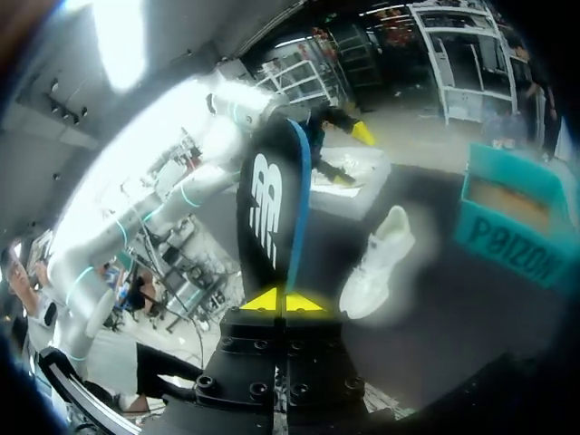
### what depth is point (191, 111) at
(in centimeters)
Approximately 357.2 centimetres.

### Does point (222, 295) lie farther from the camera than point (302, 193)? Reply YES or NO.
YES.

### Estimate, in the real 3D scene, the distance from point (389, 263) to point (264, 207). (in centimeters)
Approximately 33.1 centimetres.

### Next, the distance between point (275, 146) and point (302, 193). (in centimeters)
Approximately 5.3 centimetres.

